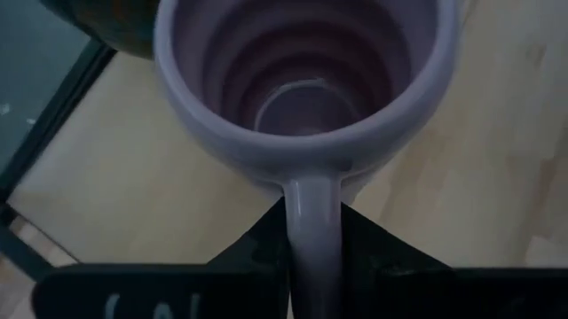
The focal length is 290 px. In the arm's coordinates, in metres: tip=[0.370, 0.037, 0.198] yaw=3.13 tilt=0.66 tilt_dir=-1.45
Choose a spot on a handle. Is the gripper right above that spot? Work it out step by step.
Handle: at (312, 190)
Where the gripper would land: (312, 212)
Gap right in the picture ≈ 0.001 m
Gap up in the picture ≈ 0.001 m
Picture right, in the arm's axes = (cos(yaw), sin(yaw)) = (cos(3.13), sin(3.13)) = (-1.000, 0.012)
Picture up, in the arm's axes = (-sin(yaw), cos(yaw)) = (-0.012, -1.000)
Move = gap right * picture right + gap up * picture up = 0.001 * (-1.000, 0.012) + 0.001 * (-0.012, -1.000) = (-0.001, -0.001) m
New position = tip + move = (0.370, 0.037) + (-0.001, -0.001) = (0.369, 0.036) m
Length of the move = sqrt((-0.001)^2 + (-0.001)^2) = 0.001 m
Lined up (within 0.02 m)? 0.001 < 0.02, so yes
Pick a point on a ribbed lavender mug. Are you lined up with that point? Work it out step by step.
Ribbed lavender mug: at (306, 80)
Where the gripper would land: (312, 212)
Gap right in the picture ≈ -0.001 m
Gap up in the picture ≈ 0.071 m
Picture right, in the arm's axes = (cos(yaw), sin(yaw)) = (cos(3.13), sin(3.13)) = (-1.000, 0.012)
Picture up, in the arm's axes = (-sin(yaw), cos(yaw)) = (-0.012, -1.000)
Move = gap right * picture right + gap up * picture up = -0.001 * (-1.000, 0.012) + 0.071 * (-0.012, -1.000) = (0.000, -0.071) m
New position = tip + move = (0.370, 0.037) + (0.000, -0.071) = (0.370, -0.034) m
Length of the move = sqrt(0.000^2 + (-0.071)^2) = 0.071 m
Lined up (within 0.02 m)? 0.071 >= 0.02, so no
